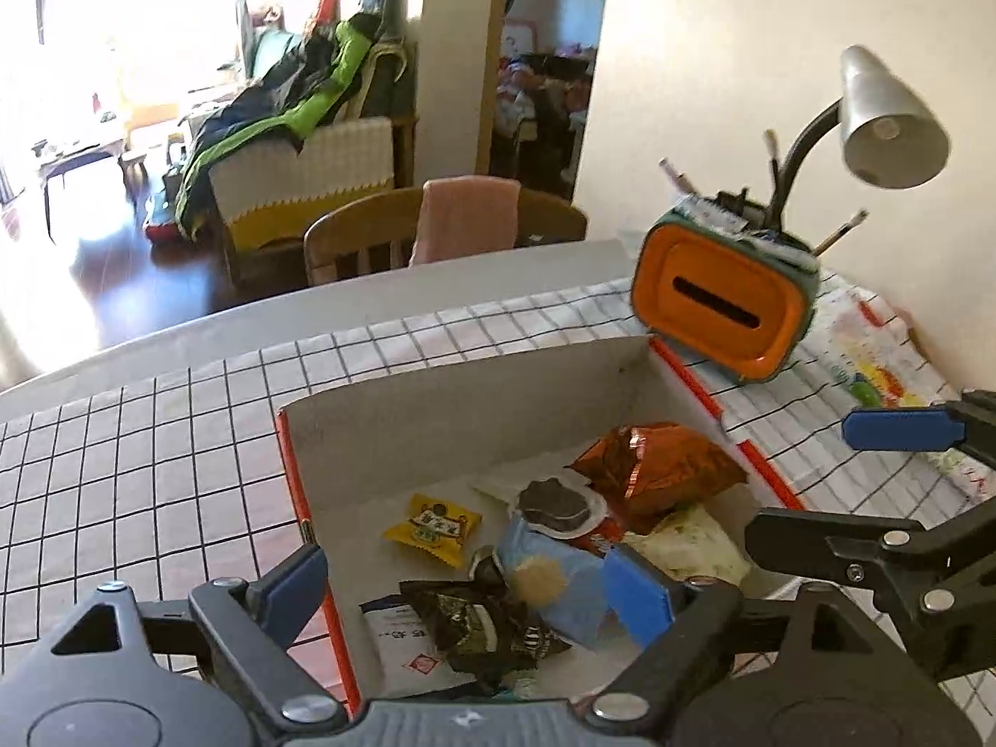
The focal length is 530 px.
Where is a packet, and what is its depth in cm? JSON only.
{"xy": [438, 527], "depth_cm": 35.2}
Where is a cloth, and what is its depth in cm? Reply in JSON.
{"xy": [465, 217], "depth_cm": 77.5}
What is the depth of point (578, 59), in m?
2.97
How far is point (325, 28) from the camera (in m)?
1.58
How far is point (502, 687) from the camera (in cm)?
29.1
